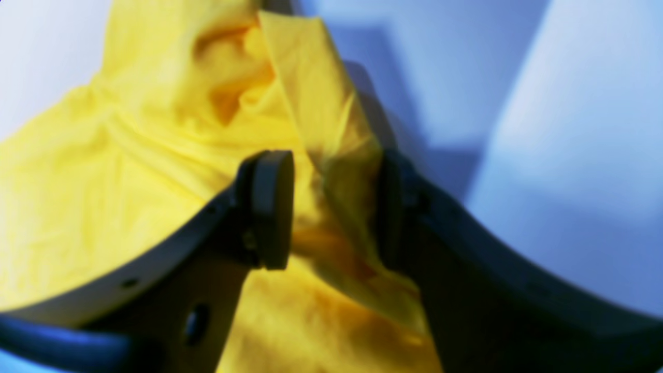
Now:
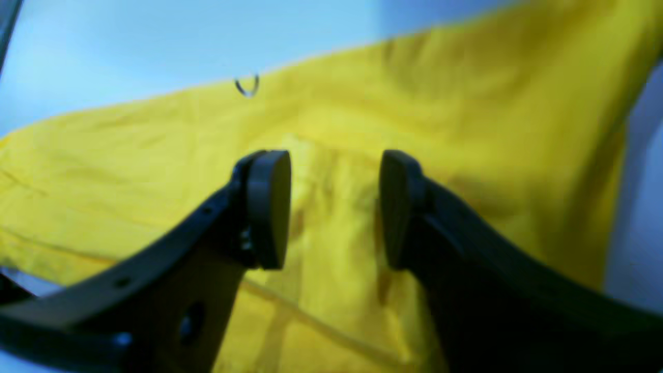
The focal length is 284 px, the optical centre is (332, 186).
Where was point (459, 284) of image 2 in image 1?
on the gripper
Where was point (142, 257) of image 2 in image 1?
on the gripper
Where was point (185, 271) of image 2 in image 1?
on the gripper
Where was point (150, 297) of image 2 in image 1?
on the gripper
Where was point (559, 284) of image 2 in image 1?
on the gripper
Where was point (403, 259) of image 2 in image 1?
on the gripper
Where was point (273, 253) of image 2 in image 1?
on the gripper
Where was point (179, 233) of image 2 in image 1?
on the gripper
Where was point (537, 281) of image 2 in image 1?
on the gripper
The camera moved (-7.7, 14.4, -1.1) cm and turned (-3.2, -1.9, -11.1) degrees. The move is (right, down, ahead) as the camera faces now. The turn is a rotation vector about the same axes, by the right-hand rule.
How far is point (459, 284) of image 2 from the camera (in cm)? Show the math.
In image 1: it moves with the camera, so can't triangulate
Depth ~ 6.6 cm
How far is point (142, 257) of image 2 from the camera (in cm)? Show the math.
In image 1: it moves with the camera, so can't triangulate
Depth ~ 6.3 cm
